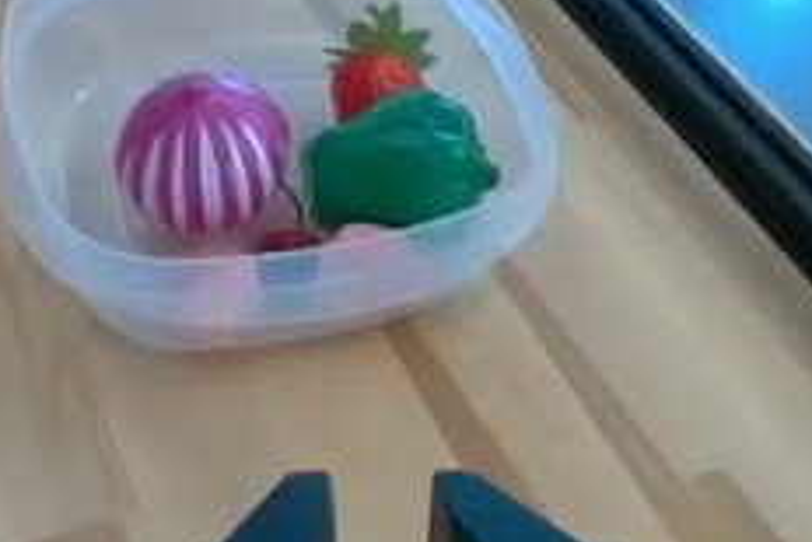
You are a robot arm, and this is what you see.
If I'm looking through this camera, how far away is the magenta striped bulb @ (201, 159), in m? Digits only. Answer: 0.349
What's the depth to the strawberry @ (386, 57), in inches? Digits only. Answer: 15.2
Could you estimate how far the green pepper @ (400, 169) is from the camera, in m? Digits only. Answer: 0.348
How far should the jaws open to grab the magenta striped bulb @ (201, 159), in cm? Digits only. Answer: 5.3
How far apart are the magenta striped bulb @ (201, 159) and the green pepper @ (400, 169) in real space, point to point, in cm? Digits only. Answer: 6.1
